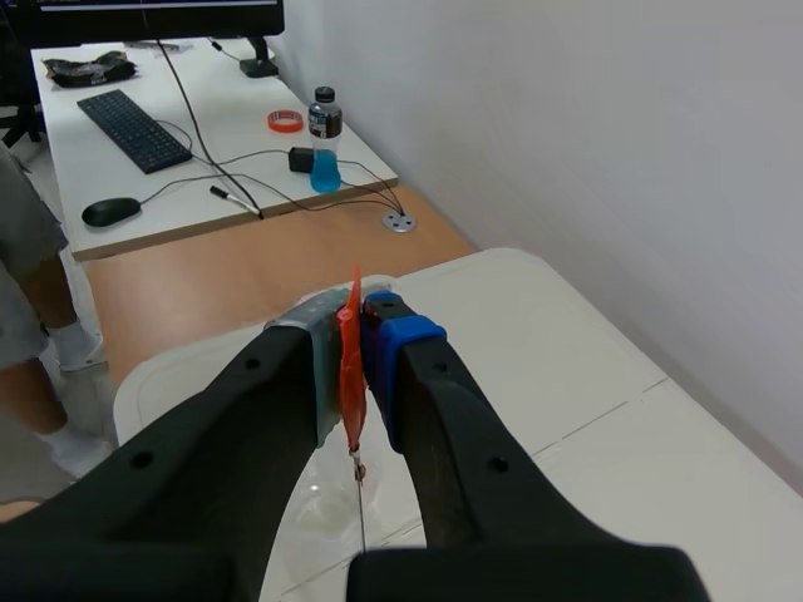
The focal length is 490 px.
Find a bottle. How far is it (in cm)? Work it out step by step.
Position in the image: (324, 113)
Edge pixels: (325, 87), (325, 192)
Apparent size = 192 - 87 = 105 px
Real size ≈ 22.8 cm
Distance from the camera = focal length · real size / apparent size = 490 · 22.8 / 105 = 106.4 cm
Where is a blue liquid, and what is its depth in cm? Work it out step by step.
Position in the image: (324, 178)
Edge pixels: (326, 151), (326, 192)
Apparent size = 192 - 151 = 41 px
Real size ≈ 9.2 cm
Distance from the camera = focal length · real size / apparent size = 490 · 9.2 / 41 = 110.0 cm
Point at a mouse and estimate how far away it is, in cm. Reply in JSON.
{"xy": [102, 213], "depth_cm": 94.1}
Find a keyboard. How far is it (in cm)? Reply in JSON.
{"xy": [123, 122], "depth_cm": 119.9}
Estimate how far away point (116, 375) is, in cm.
73.7
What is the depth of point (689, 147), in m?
0.603
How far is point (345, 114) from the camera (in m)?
1.340
